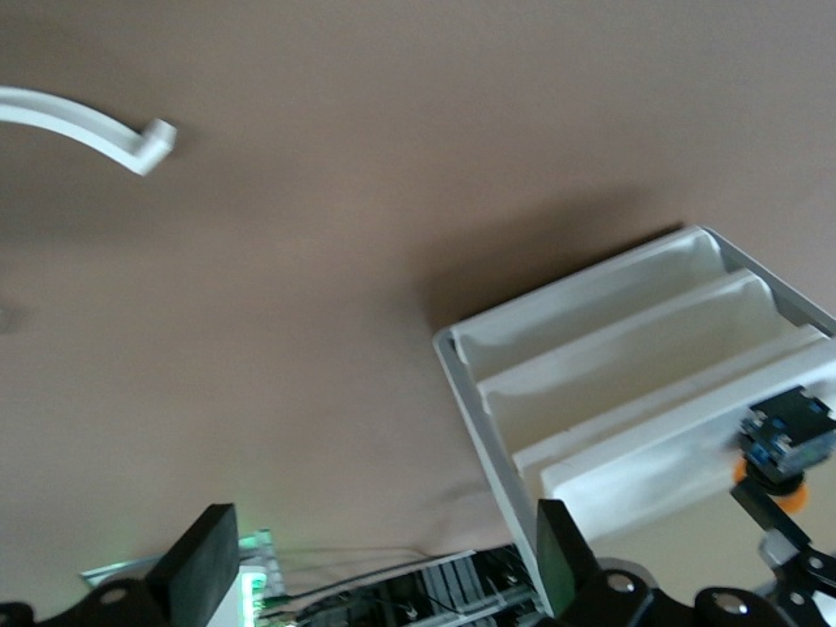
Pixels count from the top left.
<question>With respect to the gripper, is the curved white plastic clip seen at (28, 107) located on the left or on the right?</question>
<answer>left</answer>
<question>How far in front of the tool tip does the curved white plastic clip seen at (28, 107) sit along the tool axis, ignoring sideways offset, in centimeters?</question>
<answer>9.4</answer>
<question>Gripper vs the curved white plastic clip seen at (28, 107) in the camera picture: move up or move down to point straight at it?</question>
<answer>up</answer>
